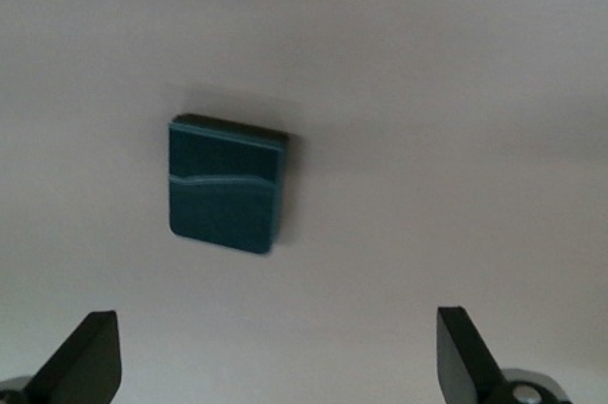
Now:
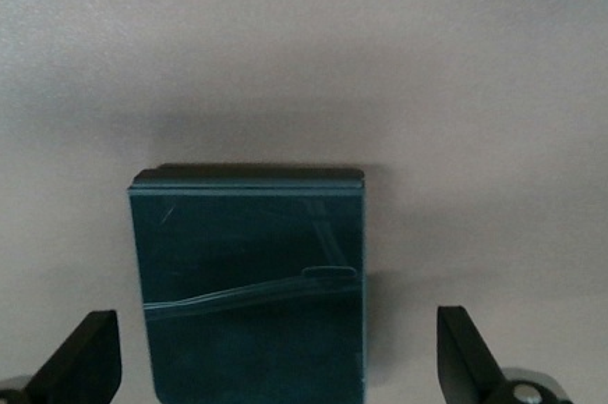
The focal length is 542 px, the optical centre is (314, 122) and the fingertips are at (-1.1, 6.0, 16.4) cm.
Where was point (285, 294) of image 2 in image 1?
[238, 188]
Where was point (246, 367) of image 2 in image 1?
[215, 220]
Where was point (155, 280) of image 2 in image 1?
[177, 168]
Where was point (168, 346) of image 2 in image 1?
[178, 204]
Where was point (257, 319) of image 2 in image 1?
[223, 198]
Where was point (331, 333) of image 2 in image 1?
[257, 210]
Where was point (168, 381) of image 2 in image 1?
[175, 220]
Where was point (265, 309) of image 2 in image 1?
[228, 194]
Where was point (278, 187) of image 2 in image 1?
[242, 139]
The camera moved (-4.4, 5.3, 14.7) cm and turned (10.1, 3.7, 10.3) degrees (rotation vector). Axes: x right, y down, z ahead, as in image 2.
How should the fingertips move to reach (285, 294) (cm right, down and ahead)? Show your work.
Match in image 1: (238, 188)
Lens distortion: small
With the camera's turn undone = (238, 188) rotated by (-10.1, -3.7, -10.3) degrees = (221, 306)
Shift in x = 221 − 285 = -64 px
Pixels from centre = 221 − 314 = -93 px
Depth = (focal length × move right − pixels from centre × move ahead) ÷ shift = (542 × (-4.4) − (-93) × 14.7) ÷ (-64) = (-2384.8 − (-1367.1)) ÷ (-64) = -1017.7 ÷ (-64) = 15.9 cm
Right of the camera = (x − centre x) × depth ÷ focal length = (285 − 314) × 15.9 ÷ 542 = -0.9 cm
Down from the camera = (y − centre y) × depth ÷ focal length = (294 − 122) × 15.9 ÷ 542 = 5.0 cm
From the fingertips = (right, down, depth) − fingertips = (-0.9, 5.0, 15.9) − (-1.1, 6.0, 16.4) = (0.2, -1.0, -0.5) cm
Between the fingers? yes
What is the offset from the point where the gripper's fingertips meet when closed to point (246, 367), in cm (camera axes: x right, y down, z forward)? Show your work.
Match in image 1: (215, 220)
Lens distortion: small
With the camera's turn undone = (215, 220) rotated by (-10.1, -3.7, -10.3) degrees = (202, 346)
Shift in x = 202 − 246 = -44 px
Pixels from centre = 202 − 314 = -112 px
Depth = (focal length × move right − pixels from centre × move ahead) ÷ shift = (542 × (-4.4) − (-112) × 14.7) ÷ (-44) = (-2384.8 − (-1646.4)) ÷ (-44) = -738.4 ÷ (-44) = 16.8 cm
Right of the camera = (x − centre x) × depth ÷ focal length = (246 − 314) × 16.8 ÷ 542 = -2.1 cm
Down from the camera = (y − centre y) × depth ÷ focal length = (367 − 122) × 16.8 ÷ 542 = 7.6 cm
From the fingertips = (right, down, depth) − fingertips = (-2.1, 7.6, 16.8) − (-1.1, 6.0, 16.4) = (-1.0, 1.6, 0.4) cm
Between the fingers? maybe
